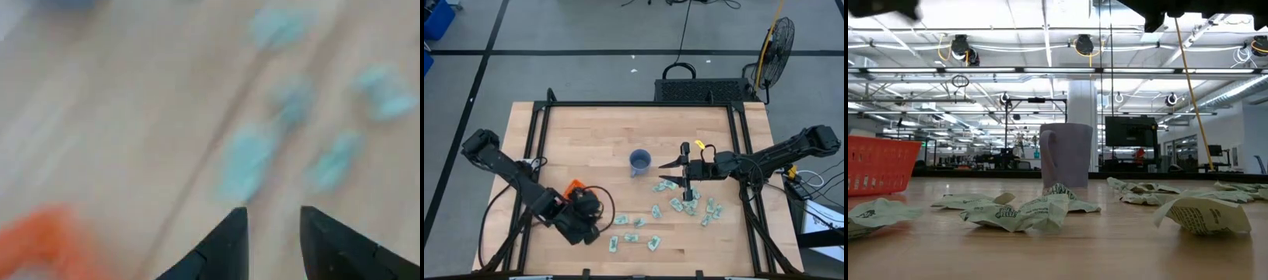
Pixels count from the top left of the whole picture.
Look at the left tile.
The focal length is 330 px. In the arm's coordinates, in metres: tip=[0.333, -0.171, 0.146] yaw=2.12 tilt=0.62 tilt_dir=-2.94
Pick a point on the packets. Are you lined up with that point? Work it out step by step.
Packets: at (244, 162)
Going straight down, the gripper lands at: (208, 228)
Offset right in the image: about 0.029 m
Offset up in the image: about 0.056 m
Image right, in the arm's axes = (cos(yaw), sin(yaw)) = (cos(2.12), sin(2.12)) = (-0.522, 0.853)
Image up, in the arm's axes = (-sin(yaw), cos(yaw)) = (-0.853, -0.522)
Move = offset right * image right + offset up * image up = 0.029 * (-0.522, 0.853) + 0.056 * (-0.853, -0.522) = (-0.063, -0.004) m
Goal = tip + move = (0.333, -0.171) + (-0.063, -0.004) = (0.270, -0.175) m
Length of the move = sqrt((-0.063)^2 + (-0.004)^2) = 0.063 m
Lined up (within 0.02 m)? 0.063 >= 0.02, so no
